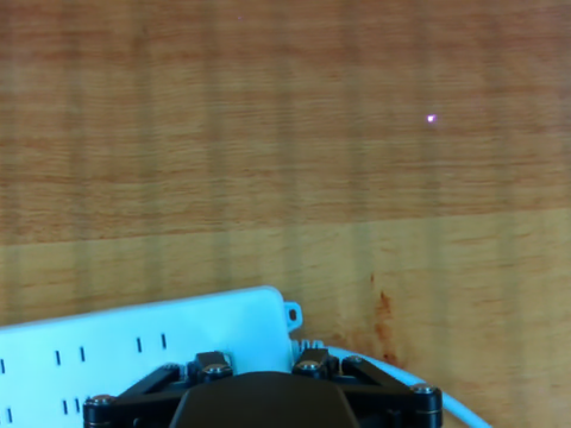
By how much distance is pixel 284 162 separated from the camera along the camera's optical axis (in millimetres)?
306

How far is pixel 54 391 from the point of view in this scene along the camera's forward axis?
0.270 metres

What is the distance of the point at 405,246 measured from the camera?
1.003 feet

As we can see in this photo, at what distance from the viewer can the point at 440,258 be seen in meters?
0.306

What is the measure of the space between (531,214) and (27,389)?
0.286 meters

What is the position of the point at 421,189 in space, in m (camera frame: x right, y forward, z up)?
(0.077, 0.307, 0.014)

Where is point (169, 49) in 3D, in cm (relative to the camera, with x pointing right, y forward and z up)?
(-6.7, 30.8, 9.4)

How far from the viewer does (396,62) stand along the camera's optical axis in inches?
12.19

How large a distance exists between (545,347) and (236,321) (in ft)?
0.568

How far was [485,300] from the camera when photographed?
30.5 cm

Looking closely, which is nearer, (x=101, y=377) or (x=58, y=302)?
(x=101, y=377)

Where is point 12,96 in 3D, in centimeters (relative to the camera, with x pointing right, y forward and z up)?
(-15.7, 30.5, 6.7)

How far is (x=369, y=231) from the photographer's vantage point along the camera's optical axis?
1.003 feet

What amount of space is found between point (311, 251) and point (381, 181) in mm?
56

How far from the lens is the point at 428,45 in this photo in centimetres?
31.0

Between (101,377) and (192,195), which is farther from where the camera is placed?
(192,195)

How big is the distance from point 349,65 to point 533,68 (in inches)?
4.08

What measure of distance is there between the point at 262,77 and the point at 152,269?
0.413 ft

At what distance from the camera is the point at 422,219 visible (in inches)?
12.07

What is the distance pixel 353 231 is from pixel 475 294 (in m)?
0.076

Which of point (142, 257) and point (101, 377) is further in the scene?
point (142, 257)
